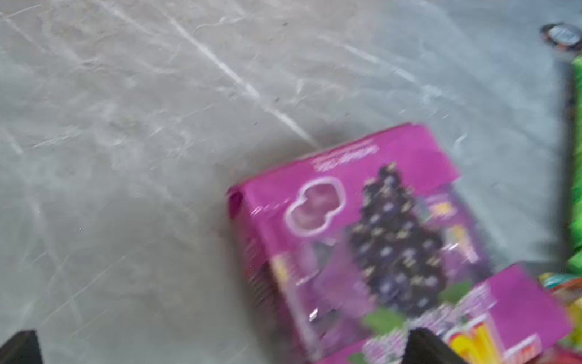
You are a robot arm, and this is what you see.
Compared to the spot at pixel <189, 181>, how much farther from the lens is the spot at pixel <320, 17>?
around 12.5 cm
How far back from the lens is the purple packet at <387, 261>?
around 22.1 cm
what depth is the spot at pixel <0, 60> at
around 33.6 cm
what depth is the spot at pixel <213, 304> at
around 25.9 cm
what is distance of the spot at pixel <128, 347> to the camera
around 23.7 cm
Work out how far the spot at pixel <494, 6> is from the camera's viewpoint.
around 46.9 cm
